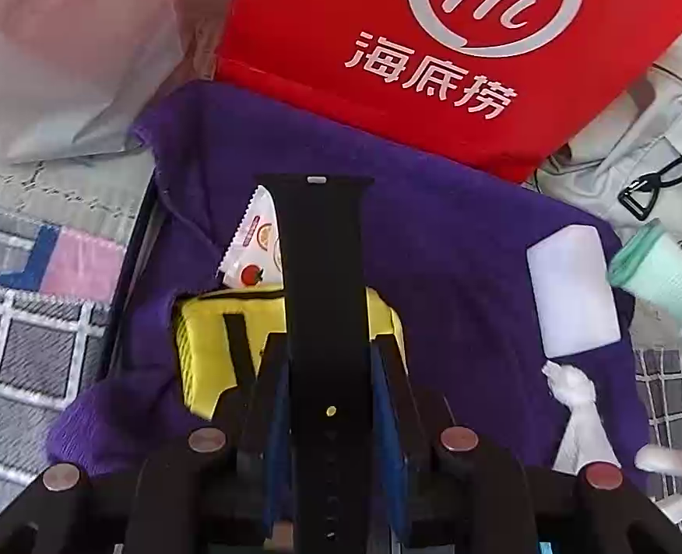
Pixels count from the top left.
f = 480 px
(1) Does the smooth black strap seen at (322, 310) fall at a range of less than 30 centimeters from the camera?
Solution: Yep
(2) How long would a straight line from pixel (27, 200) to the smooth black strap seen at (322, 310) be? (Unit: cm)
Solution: 20.0
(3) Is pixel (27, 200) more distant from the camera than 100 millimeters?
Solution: Yep
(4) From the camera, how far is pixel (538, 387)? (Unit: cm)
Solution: 29.8
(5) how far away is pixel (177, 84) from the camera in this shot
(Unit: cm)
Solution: 24.8
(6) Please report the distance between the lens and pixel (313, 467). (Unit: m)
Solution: 0.118
